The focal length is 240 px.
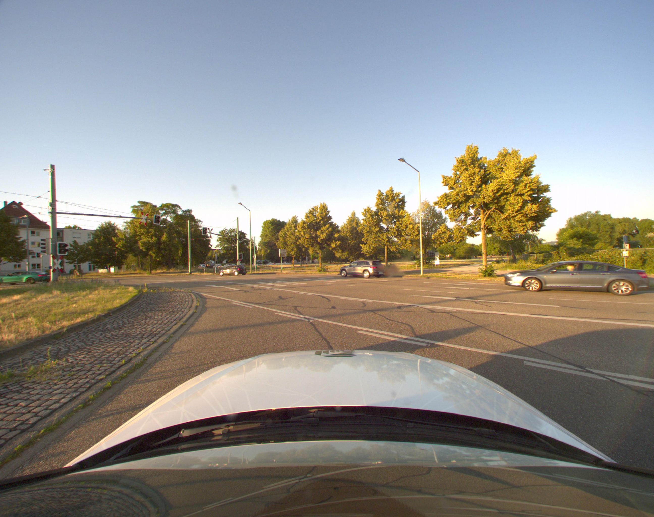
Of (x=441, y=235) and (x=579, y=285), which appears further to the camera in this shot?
(x=441, y=235)

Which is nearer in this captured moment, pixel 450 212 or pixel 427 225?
pixel 450 212

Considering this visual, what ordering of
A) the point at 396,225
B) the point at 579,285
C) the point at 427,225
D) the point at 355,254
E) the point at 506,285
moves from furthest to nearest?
the point at 355,254 → the point at 427,225 → the point at 396,225 → the point at 506,285 → the point at 579,285

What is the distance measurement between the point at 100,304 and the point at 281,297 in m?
6.04

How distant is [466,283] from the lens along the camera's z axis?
16.1 m

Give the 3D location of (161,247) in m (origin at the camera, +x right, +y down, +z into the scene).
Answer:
(-26.90, -1.58, 38.72)

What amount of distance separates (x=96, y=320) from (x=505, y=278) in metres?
21.4

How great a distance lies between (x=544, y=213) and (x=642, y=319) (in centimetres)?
1456

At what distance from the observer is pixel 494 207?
1731 cm

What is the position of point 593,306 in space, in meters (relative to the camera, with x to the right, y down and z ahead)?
(8.36, 1.55, 7.81)

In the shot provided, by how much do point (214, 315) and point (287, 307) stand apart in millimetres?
2182

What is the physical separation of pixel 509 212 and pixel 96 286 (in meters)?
25.6

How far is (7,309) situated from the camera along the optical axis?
7698 millimetres

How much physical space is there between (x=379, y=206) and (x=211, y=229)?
22095 mm

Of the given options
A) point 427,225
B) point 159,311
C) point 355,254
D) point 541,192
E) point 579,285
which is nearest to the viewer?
point 159,311

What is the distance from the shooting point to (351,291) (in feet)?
39.9

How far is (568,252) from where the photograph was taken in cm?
2409

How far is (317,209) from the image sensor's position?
3433 cm

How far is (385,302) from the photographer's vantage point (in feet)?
29.0

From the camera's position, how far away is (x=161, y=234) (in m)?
39.5

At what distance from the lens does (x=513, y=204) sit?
16.2 metres

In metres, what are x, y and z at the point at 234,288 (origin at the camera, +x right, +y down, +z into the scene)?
(-5.94, 1.86, 14.91)
